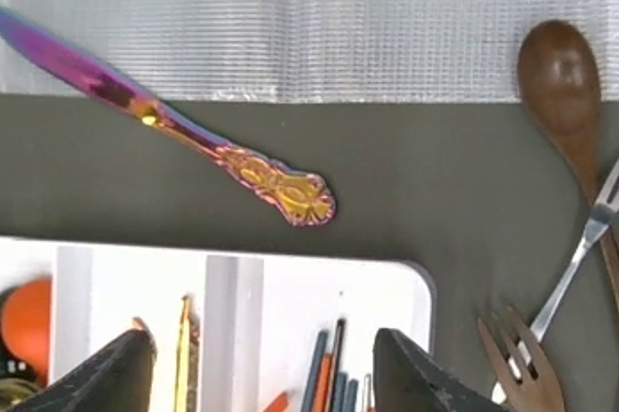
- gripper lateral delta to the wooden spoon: Right: 12 cm
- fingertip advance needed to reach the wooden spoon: 16 cm
